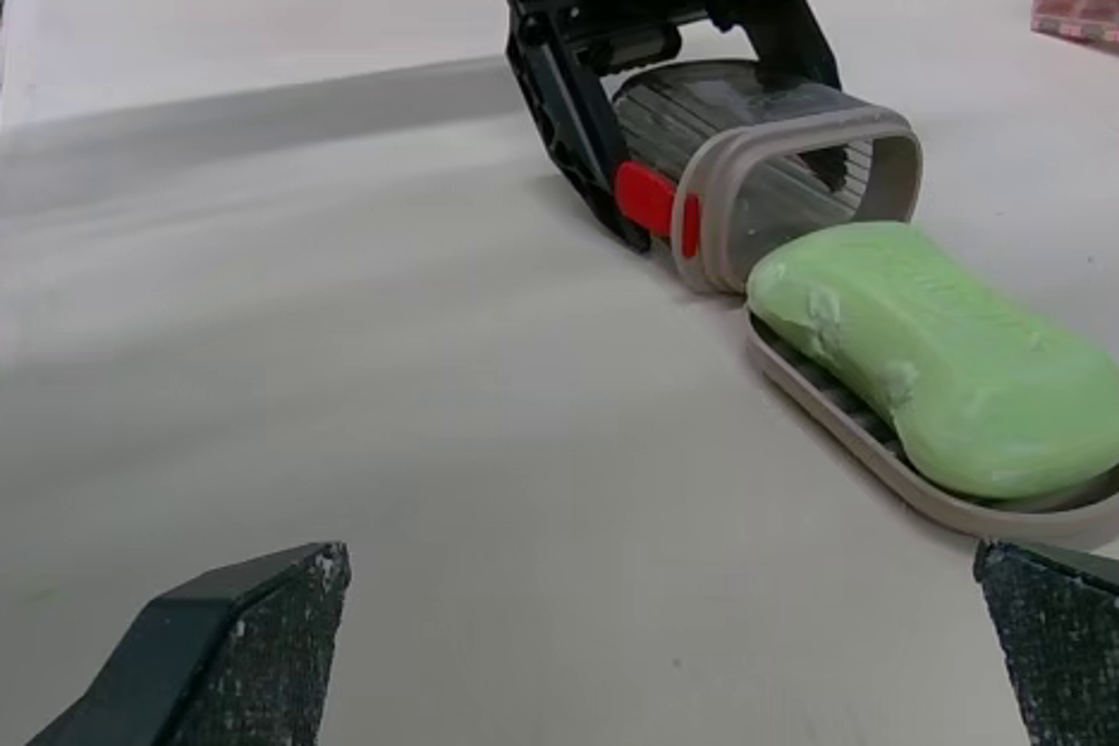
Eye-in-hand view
What would the green soap bar at <1005, 407> measure tip to tip in metres? No need to be exact. 0.08 metres
How far away does the green soap bar at <1005, 407> sit from the point where this was shot in metres? No need to be exact. 0.17 metres
